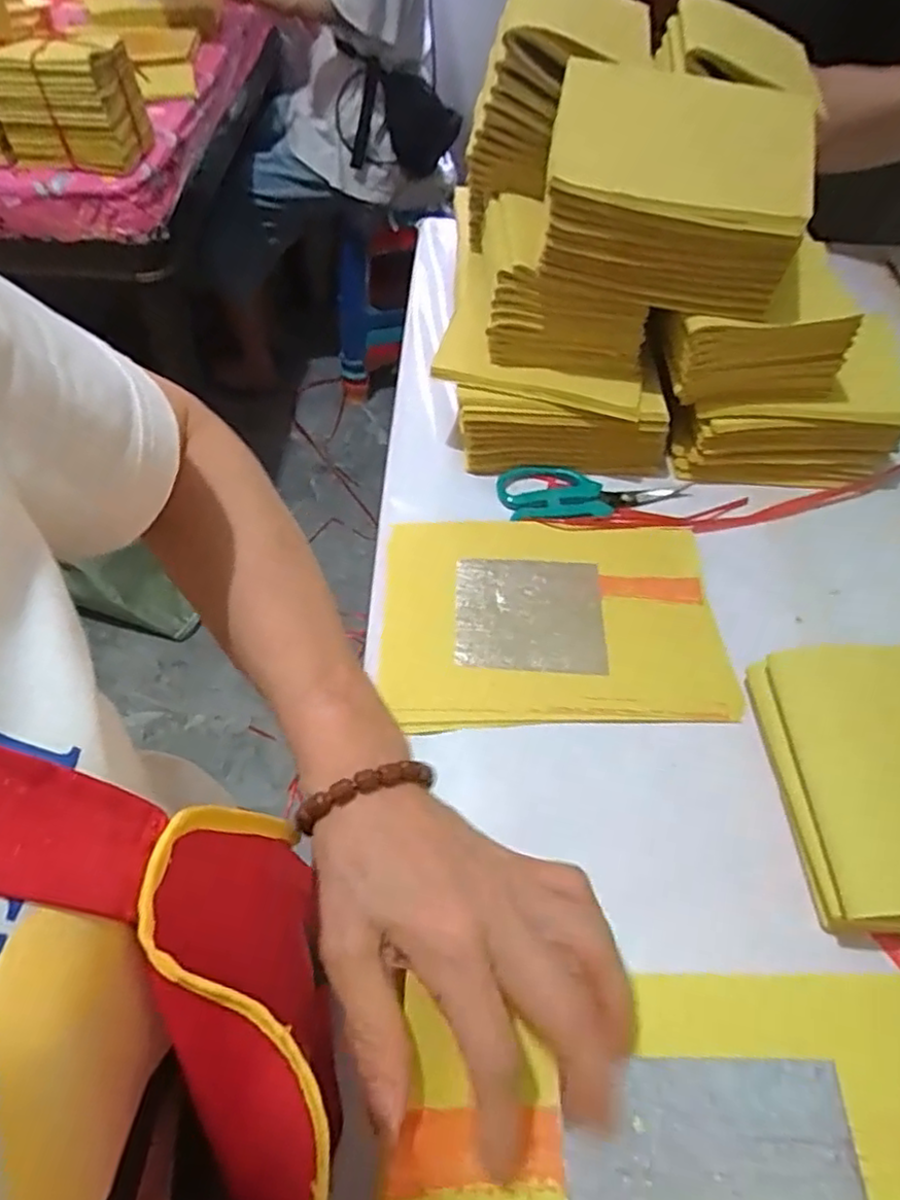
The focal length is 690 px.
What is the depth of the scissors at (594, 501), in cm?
55.2
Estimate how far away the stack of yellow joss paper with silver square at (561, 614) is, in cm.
47.9
